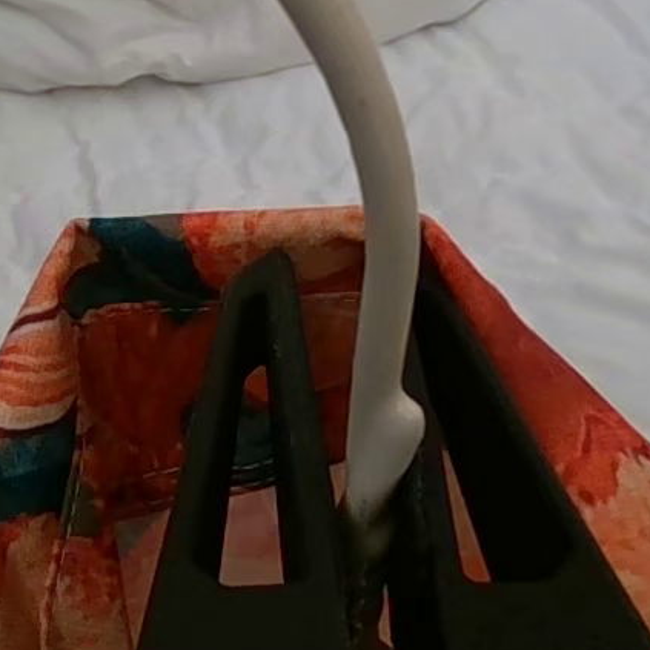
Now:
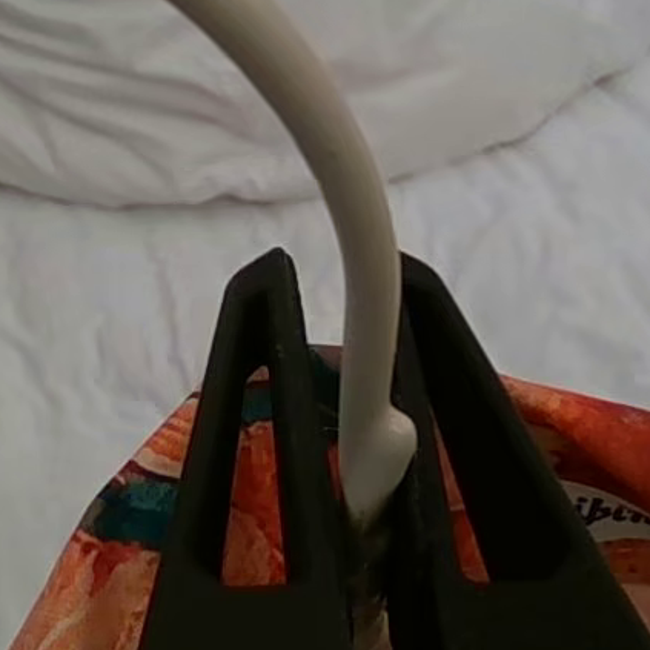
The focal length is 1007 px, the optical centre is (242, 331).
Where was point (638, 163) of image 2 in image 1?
[580, 38]
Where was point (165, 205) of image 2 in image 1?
[87, 88]
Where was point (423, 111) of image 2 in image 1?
out of view
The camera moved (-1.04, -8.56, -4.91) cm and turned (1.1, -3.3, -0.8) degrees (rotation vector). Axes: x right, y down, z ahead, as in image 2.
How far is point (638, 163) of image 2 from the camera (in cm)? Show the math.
Match in image 1: (580, 38)
Lens distortion: small
Corrected for the turn = (580, 38) rotated by (-1.1, 3.3, 0.8) degrees = (648, 58)
Disparity in y = 58 - 163 = -105 px
Pixels from centre = 58 - 331 = -273 px
Depth = (focal length × move down - pixels from centre × move ahead) / disparity = (1007 × (-8.56) - (-273) × (-4.91)) / (-105) = (-8619.92 - 1340.43) / (-105) = -9960.35 / (-105) = 94.9 cm
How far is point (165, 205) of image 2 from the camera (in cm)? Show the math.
Match in image 1: (87, 88)
Lens distortion: small
Corrected for the turn = (87, 88) rotated by (-1.1, 3.3, 0.8) degrees = (150, 108)
Disparity in y = 108 - 205 = -97 px
Pixels from centre = 108 - 331 = -223 px
Depth = (focal length × move down - pixels from centre × move ahead) / disparity = (1007 × (-8.56) - (-223) × (-4.91)) / (-97) = (-8619.92 - 1094.93) / (-97) = -9714.85 / (-97) = 100.2 cm
